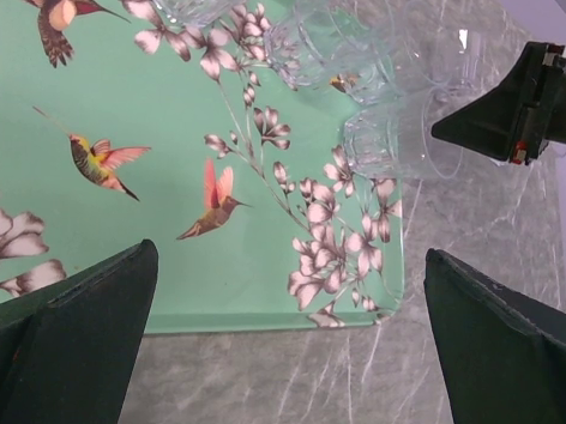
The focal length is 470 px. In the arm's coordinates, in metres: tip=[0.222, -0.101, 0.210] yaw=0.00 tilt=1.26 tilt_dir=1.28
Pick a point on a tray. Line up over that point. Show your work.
Tray: at (17, 222)
Spot straight below the gripper: (85, 287)
Offset right in the picture: about -0.043 m
Offset up in the picture: about 0.035 m
Picture right, in the arm's axes = (cos(yaw), sin(yaw)) = (cos(0.00), sin(0.00)) = (1.000, 0.000)
Picture up, in the arm's axes = (-sin(yaw), cos(yaw)) = (0.000, 1.000)
Move = offset right * picture right + offset up * picture up = -0.043 * (1.000, 0.000) + 0.035 * (0.000, 1.000) = (-0.043, 0.035) m
Target = tip + move = (0.222, -0.101) + (-0.043, 0.035) = (0.179, -0.066) m
Distance to move = sqrt((-0.043)^2 + 0.035^2) = 0.055 m
Lined up before moving (within 0.02 m)? 0.055 >= 0.02, so no
